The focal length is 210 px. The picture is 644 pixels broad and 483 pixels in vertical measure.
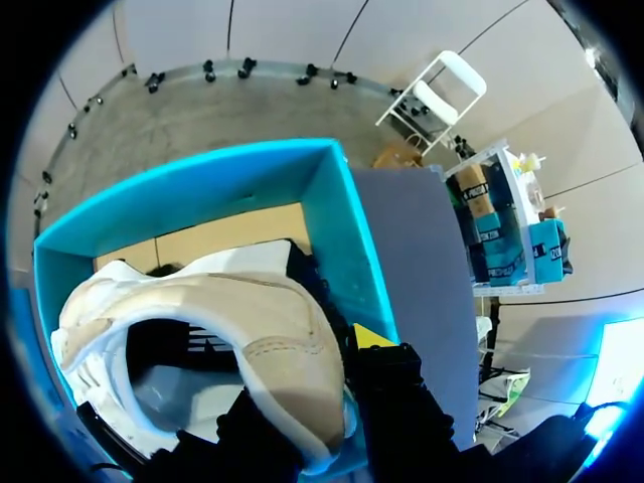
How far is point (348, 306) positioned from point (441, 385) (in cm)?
32.0

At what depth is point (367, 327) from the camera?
0.581 feet

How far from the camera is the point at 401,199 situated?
0.357 meters

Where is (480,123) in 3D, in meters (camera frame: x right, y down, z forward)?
(1.342, -1.159, 1.385)

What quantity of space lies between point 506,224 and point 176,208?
140.0 cm

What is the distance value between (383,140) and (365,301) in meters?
1.524

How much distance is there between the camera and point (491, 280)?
100.4 cm

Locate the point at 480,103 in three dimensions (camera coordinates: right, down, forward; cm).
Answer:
(123.2, -123.6, 118.0)

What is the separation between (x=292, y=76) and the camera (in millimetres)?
1234

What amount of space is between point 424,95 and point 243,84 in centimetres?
128.6

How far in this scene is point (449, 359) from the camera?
0.338m

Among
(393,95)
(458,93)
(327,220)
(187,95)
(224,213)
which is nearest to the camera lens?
(327,220)

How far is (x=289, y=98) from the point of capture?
3.910ft

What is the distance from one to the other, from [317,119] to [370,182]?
1.185 meters

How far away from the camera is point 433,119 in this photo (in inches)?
67.29

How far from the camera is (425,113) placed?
1668 mm

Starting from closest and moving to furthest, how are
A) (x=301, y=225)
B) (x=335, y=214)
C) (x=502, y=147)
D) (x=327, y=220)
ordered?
(x=335, y=214) < (x=327, y=220) < (x=301, y=225) < (x=502, y=147)

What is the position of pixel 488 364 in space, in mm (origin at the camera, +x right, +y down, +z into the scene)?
(1395, 1078, 1351)

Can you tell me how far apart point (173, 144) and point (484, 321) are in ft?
8.375

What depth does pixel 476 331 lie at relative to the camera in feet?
1.249

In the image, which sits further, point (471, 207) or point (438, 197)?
point (471, 207)

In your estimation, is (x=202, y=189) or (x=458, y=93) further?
(x=458, y=93)

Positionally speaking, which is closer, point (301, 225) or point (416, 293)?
point (301, 225)
